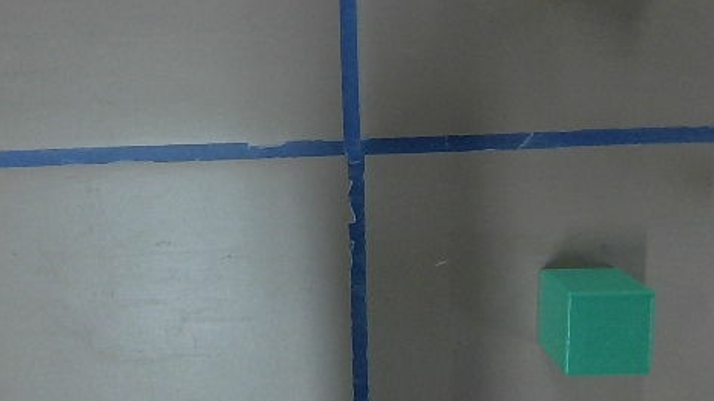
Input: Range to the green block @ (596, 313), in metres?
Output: ~0.39 metres
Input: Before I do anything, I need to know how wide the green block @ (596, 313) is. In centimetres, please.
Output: ~7 centimetres
